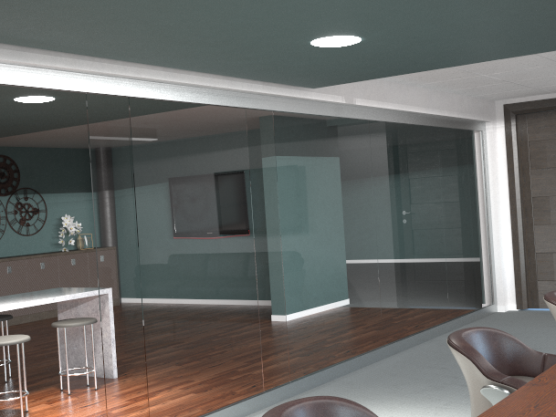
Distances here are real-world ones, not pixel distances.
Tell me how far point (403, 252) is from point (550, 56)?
1.99m

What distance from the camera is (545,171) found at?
8102 millimetres

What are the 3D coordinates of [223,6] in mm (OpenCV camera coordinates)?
(-209, -773, 3108)

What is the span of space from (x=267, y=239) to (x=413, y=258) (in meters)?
2.05

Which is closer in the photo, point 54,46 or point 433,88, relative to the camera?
point 54,46

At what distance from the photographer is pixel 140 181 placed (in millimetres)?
4328

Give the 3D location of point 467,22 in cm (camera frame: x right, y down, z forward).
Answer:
(86, -85, 363)

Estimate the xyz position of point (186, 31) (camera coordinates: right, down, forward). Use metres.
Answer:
(-0.39, -0.76, 3.50)

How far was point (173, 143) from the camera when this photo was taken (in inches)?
179

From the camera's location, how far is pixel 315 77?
4.99 meters

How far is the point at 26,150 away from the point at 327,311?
6.42 metres

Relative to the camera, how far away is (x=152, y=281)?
4.36 metres

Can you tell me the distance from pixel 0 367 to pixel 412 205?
3.85 meters

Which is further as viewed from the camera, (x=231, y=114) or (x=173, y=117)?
(x=231, y=114)

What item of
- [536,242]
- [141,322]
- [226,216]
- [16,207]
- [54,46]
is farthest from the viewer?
[16,207]

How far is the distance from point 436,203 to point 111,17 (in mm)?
4642

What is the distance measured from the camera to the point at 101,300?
13.4ft

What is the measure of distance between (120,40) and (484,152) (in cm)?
540

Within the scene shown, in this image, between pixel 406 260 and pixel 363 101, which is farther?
pixel 406 260

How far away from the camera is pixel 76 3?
2.94m

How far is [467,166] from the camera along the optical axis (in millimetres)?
7895

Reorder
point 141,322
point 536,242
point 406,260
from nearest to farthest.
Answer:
point 141,322 → point 406,260 → point 536,242

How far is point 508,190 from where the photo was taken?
8.28 m
